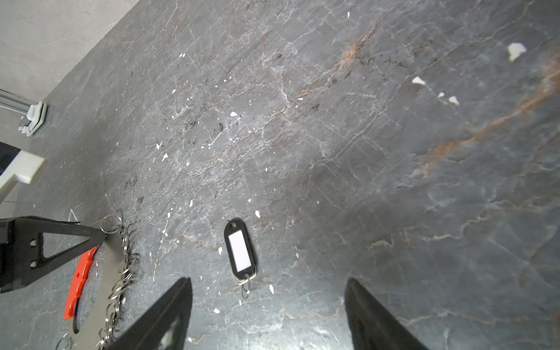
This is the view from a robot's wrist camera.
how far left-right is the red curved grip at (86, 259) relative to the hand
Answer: It comes to 0.266m left.
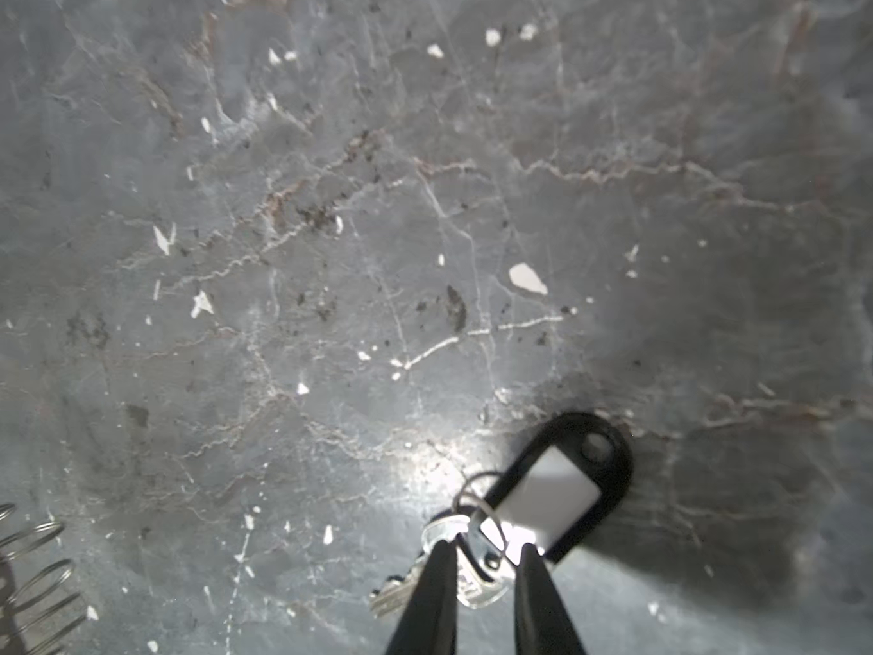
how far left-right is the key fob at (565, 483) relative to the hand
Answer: It comes to 0.017m right.
